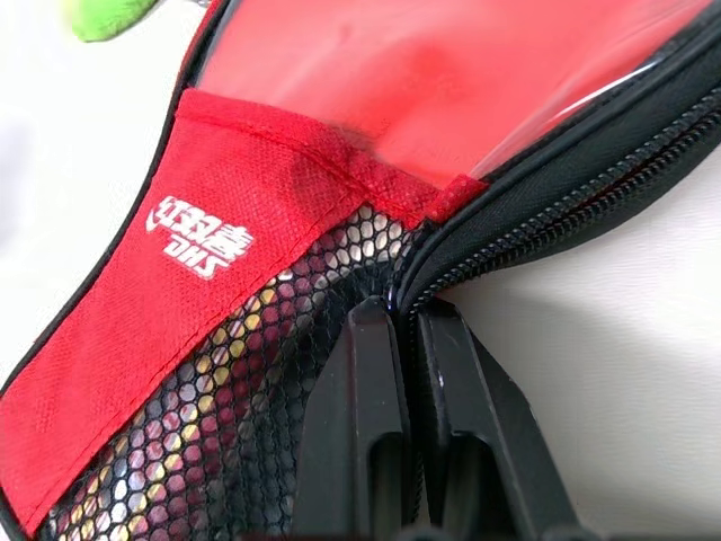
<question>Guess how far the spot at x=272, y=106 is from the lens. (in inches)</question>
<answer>4.6 in, roughly.</answer>
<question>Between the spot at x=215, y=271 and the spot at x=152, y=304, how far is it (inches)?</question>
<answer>Approximately 0.8 in.</answer>
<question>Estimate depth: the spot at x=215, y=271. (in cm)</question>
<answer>About 10.5 cm from the camera.</answer>
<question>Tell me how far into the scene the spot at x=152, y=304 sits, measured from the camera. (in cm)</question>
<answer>It's 11.1 cm away.</answer>
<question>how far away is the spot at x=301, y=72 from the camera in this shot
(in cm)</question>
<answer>I'd estimate 13.0 cm.</answer>
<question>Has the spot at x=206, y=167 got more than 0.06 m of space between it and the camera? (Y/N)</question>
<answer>Y</answer>
